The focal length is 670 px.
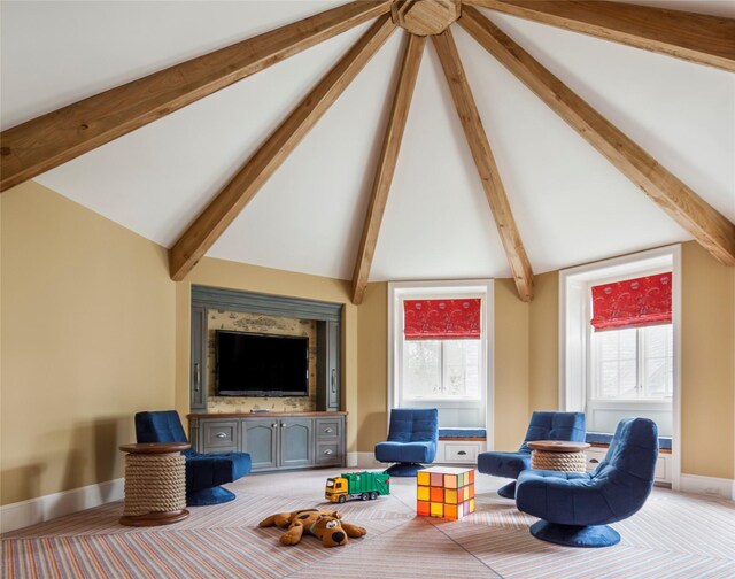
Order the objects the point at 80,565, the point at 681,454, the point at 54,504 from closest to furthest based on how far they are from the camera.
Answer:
the point at 80,565
the point at 54,504
the point at 681,454

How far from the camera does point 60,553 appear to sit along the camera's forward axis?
3.97 meters

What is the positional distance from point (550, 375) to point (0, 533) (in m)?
5.50

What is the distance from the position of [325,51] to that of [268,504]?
359 cm

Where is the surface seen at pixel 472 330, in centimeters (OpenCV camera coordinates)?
(129, 50, 824)

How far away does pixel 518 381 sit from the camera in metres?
7.79

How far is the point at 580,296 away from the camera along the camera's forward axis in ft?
25.1

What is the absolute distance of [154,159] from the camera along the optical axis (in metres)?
5.37

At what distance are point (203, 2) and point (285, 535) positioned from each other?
130 inches

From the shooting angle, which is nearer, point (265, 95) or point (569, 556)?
point (569, 556)

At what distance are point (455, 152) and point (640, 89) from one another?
6.39 feet

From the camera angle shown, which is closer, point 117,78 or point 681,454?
point 117,78

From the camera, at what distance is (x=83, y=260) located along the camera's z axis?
5340 millimetres

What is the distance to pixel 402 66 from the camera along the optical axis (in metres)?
5.41

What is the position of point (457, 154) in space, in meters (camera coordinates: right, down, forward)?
(0.87, -1.30, 6.46)

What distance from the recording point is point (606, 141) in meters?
5.31

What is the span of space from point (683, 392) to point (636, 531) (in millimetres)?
2020

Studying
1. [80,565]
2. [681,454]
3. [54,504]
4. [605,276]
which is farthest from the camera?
[605,276]

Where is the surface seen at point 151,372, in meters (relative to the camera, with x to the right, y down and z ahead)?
(-2.02, 0.78, 6.24)

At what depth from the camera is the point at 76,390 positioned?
5.21m

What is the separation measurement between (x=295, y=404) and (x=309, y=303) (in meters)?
1.23

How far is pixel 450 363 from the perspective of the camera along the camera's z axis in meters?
8.37

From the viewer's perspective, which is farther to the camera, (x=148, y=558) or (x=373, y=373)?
(x=373, y=373)
